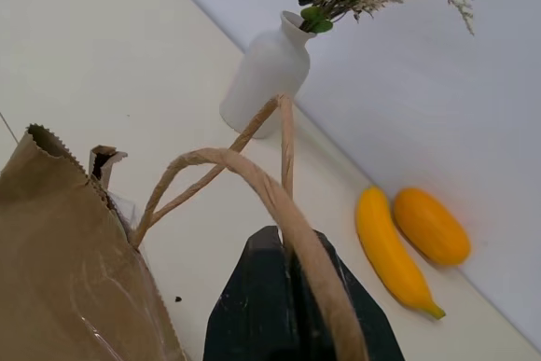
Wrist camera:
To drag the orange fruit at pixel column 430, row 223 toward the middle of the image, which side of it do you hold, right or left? Left
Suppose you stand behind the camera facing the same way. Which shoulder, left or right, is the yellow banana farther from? Left
